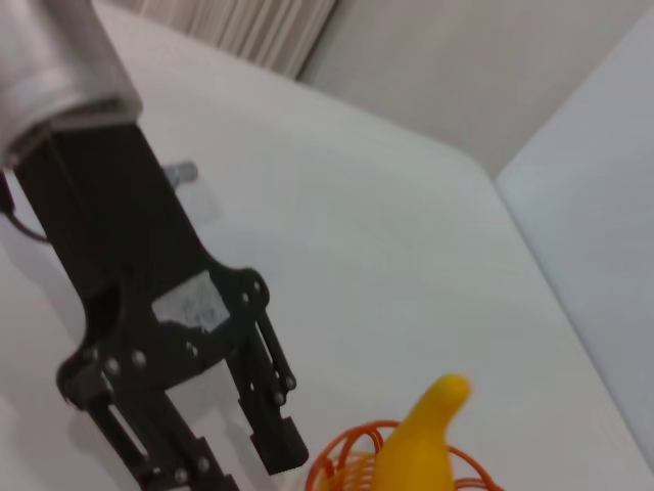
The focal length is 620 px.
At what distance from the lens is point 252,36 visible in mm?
1883

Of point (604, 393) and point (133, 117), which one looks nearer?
point (133, 117)

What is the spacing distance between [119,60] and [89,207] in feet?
0.198

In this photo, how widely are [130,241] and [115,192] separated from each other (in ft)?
0.063

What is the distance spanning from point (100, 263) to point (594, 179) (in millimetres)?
481

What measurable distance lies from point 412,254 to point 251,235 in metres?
0.143

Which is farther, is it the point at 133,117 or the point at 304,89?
the point at 304,89

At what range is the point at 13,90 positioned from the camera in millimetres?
207

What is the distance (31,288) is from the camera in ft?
0.953

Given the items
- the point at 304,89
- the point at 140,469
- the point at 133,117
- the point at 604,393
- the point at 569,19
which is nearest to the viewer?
the point at 140,469

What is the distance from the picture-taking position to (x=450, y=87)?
1.218 m

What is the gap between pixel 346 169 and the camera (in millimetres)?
524

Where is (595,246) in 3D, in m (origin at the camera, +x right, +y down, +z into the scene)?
(0.231, -0.001, 0.550)

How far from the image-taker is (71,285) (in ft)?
0.991

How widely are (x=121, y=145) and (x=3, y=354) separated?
0.349 feet

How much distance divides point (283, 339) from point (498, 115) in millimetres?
840

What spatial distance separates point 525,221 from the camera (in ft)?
2.071

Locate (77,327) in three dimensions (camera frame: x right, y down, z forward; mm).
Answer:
(-118, 37, 288)

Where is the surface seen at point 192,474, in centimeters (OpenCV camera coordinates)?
(-4.7, 7.6, 20.7)

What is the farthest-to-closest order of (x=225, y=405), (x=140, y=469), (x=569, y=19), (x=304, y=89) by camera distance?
(x=569, y=19) > (x=304, y=89) > (x=225, y=405) > (x=140, y=469)

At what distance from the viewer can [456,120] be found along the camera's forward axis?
117.7cm

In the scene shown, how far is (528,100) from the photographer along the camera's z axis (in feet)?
3.350

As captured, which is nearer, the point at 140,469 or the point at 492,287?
the point at 140,469
